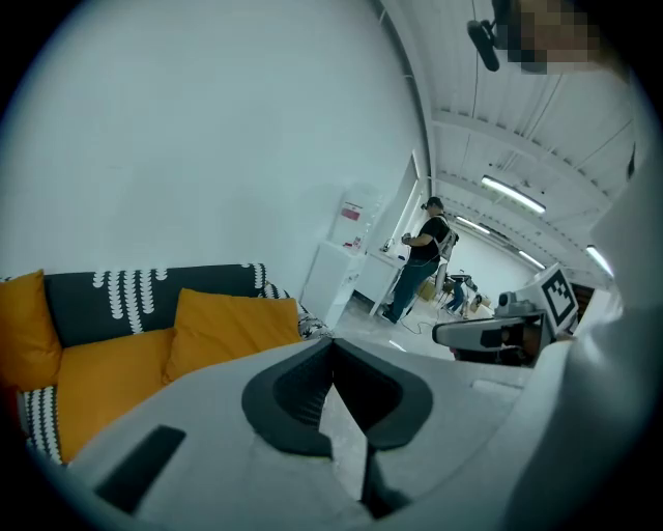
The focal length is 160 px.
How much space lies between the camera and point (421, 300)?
3.542 meters

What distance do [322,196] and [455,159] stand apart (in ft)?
9.859

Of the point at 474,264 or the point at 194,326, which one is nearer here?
the point at 194,326

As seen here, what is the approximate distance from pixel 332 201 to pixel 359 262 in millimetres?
504

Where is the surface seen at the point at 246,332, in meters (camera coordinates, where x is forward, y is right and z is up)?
(0.489, -0.302, -0.247)

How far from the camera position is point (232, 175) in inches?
21.76

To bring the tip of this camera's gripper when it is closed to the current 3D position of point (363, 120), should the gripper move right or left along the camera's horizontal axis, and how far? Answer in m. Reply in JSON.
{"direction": "right", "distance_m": 0.232}

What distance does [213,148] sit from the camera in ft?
1.449

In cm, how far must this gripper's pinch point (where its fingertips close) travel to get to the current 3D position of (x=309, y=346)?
2.7

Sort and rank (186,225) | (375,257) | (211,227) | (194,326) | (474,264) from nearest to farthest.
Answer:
(194,326) < (186,225) < (211,227) < (375,257) < (474,264)

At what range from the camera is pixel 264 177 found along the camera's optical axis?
2.189ft

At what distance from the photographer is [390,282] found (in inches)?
78.70

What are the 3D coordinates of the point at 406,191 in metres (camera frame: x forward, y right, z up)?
(2.992, 1.613, 1.532)

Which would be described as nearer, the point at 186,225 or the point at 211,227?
the point at 186,225

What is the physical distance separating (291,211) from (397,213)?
2847 millimetres

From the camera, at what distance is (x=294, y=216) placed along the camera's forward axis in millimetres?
919

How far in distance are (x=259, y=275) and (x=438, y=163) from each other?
3859 millimetres

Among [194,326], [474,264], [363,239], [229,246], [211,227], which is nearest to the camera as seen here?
[194,326]

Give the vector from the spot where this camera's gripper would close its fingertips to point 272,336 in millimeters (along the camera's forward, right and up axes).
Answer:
(419, -223, -219)

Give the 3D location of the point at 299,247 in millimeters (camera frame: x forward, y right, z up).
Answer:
(1073, -218, 109)

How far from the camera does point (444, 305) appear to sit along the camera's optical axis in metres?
3.732

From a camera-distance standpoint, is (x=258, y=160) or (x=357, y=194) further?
(x=357, y=194)

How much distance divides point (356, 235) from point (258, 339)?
84.4 cm

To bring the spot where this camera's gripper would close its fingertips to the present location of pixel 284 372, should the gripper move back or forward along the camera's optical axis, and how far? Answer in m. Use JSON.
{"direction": "back", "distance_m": 0.045}

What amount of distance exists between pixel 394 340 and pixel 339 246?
59.36 inches

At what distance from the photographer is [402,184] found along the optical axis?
2.638 metres

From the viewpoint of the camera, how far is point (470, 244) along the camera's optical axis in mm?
4428
